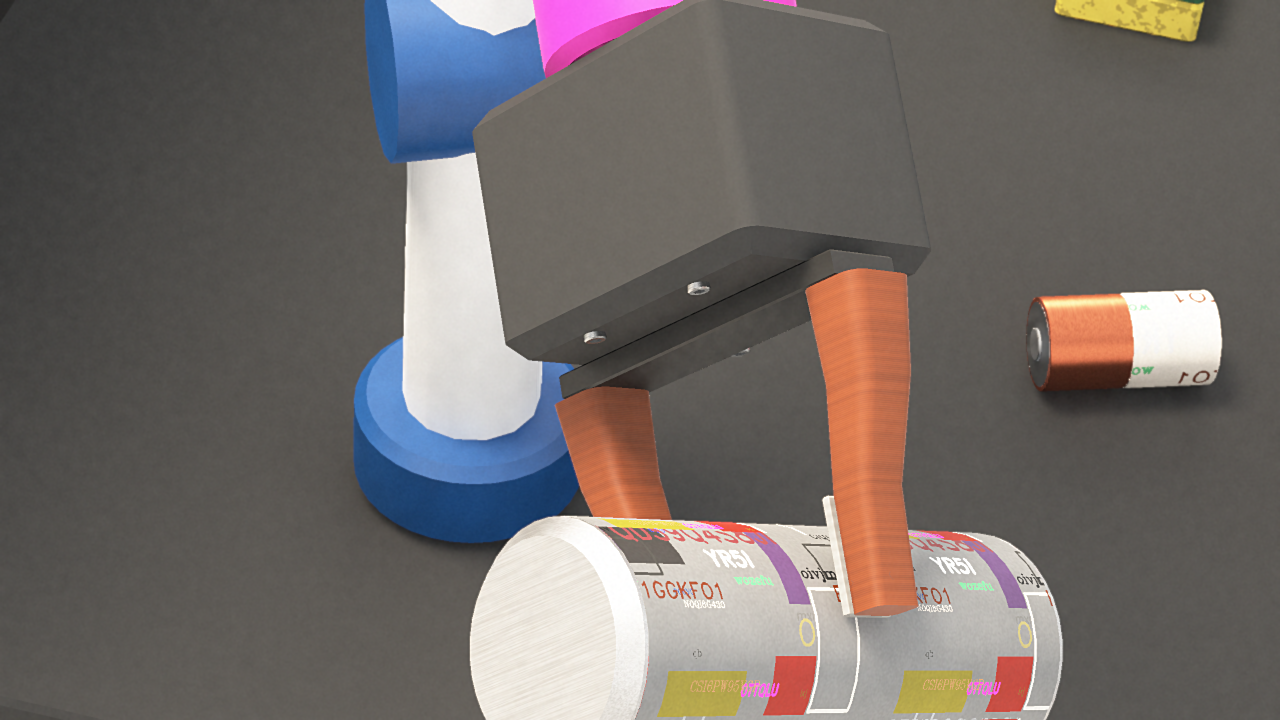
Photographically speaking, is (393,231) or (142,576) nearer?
(142,576)

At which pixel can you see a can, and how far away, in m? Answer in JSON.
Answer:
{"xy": [754, 628], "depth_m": 0.643}

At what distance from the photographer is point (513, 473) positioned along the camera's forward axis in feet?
3.35

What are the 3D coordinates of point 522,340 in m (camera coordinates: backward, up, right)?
(-0.708, 0.004, -0.026)

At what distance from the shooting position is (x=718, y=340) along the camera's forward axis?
2.293 feet

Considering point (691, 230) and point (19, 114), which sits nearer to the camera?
point (691, 230)

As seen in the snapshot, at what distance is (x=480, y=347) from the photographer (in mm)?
1001

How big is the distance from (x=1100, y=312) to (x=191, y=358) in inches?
12.36

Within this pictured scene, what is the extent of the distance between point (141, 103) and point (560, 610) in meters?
0.61

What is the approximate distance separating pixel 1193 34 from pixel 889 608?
657 mm

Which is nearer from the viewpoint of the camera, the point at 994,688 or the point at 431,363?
the point at 994,688

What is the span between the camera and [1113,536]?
106.4 cm

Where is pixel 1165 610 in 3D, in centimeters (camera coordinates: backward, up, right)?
(-104.1, -8.2, 17.2)

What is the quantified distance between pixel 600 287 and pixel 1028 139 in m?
0.56

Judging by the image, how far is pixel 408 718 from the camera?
98.5cm

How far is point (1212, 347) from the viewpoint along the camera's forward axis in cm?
110.0

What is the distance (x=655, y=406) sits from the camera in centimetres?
109.6

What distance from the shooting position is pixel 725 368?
111.3cm
